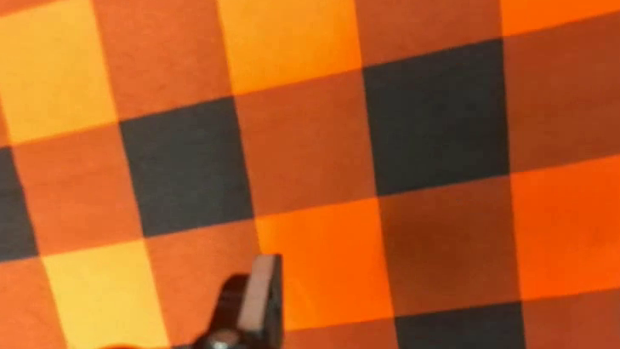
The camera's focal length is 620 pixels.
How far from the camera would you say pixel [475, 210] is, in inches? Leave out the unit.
8

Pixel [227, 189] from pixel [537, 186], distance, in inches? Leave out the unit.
4

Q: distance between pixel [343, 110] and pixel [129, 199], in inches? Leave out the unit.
3

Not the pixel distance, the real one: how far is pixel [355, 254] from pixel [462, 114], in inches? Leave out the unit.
2

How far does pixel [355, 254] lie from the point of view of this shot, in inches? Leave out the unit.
8

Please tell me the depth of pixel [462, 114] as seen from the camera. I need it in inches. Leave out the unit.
7

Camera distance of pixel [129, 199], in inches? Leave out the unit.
8

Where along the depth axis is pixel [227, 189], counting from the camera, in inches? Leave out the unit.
8

